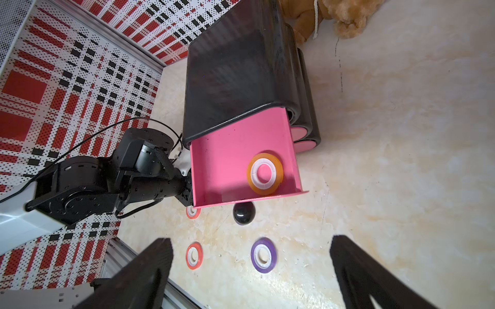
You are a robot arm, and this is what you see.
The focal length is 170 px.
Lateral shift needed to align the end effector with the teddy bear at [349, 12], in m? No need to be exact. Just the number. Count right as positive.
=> 0.19
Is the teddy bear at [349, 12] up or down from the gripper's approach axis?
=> up
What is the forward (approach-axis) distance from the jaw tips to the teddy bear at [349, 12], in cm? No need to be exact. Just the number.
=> 34
